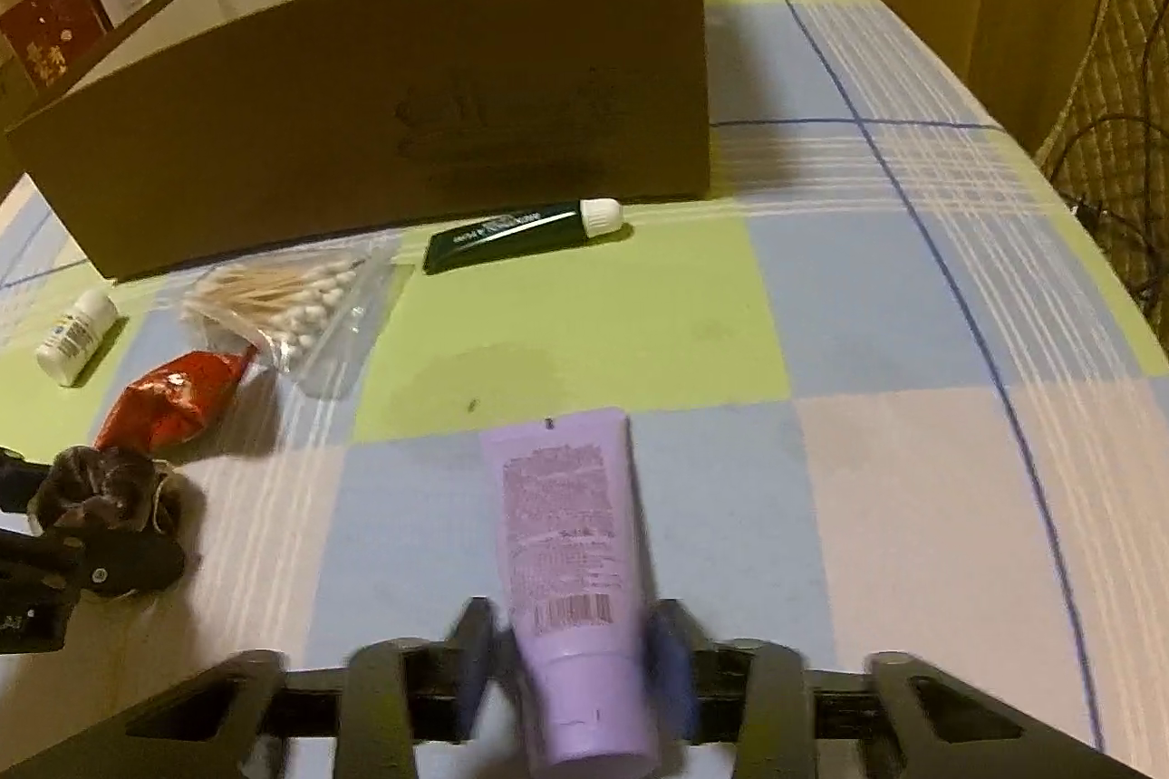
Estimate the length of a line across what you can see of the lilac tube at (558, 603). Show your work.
Actual size ≈ 3.1 cm
Edge pixels: (508, 611), (651, 591)
Size in pixels = √((651 - 508)² + (611 - 591)²) = 144 px
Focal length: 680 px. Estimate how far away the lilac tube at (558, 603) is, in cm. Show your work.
Distance = focal length · actual size / size in pixels = 680 · 3.1 / 144 = 14.6 cm
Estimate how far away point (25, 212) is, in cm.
43.2
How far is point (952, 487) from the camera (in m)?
0.18
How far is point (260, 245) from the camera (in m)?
0.31
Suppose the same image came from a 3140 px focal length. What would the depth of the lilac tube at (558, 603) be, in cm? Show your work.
Distance = focal length · actual size / size in pixels = 3140 · 3.1 / 144 = 67.6 cm
